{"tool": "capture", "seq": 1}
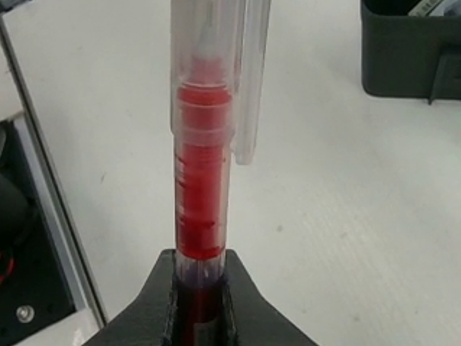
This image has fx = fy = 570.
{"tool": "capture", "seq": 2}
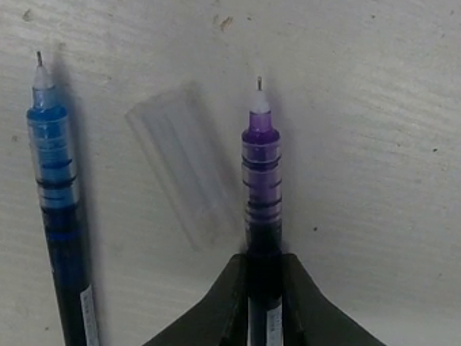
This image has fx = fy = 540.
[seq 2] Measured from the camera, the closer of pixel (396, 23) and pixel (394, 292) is pixel (396, 23).
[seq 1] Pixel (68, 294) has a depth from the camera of 43.0 cm.
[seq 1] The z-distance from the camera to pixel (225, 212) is 10.5 cm.
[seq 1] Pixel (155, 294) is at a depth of 11.3 cm.
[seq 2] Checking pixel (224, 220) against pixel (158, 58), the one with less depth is pixel (158, 58).
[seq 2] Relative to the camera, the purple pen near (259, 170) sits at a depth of 12.6 cm.
